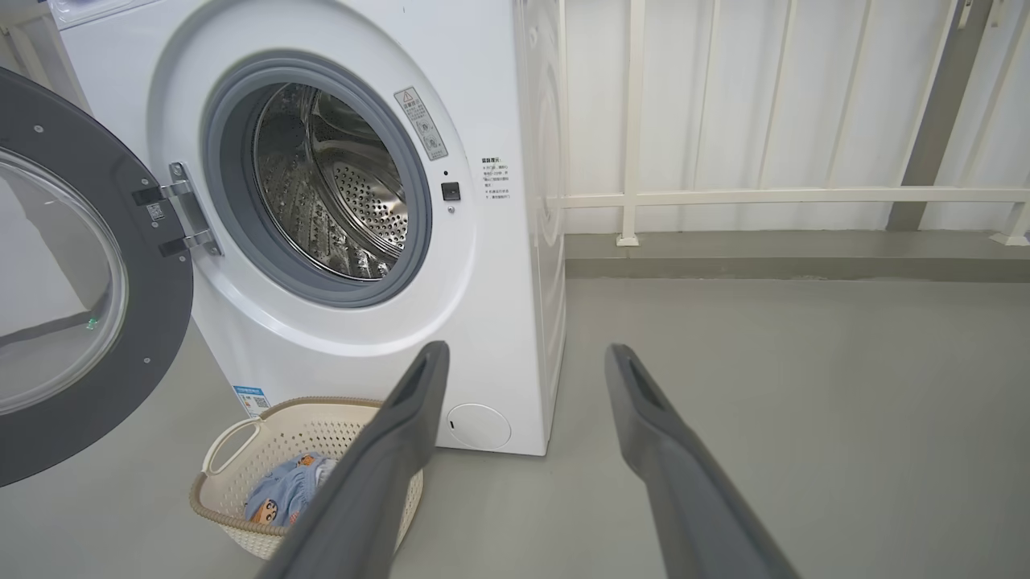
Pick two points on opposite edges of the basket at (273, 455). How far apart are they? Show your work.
Actual size: about 22.9 cm
Opposite edges: (222, 526), (317, 397)
Apparent size = sqrt((317 - 222)^2 + (526 - 397)^2) = 160 px
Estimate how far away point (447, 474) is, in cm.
67.1
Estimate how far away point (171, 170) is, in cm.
54.9
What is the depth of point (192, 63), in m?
0.473
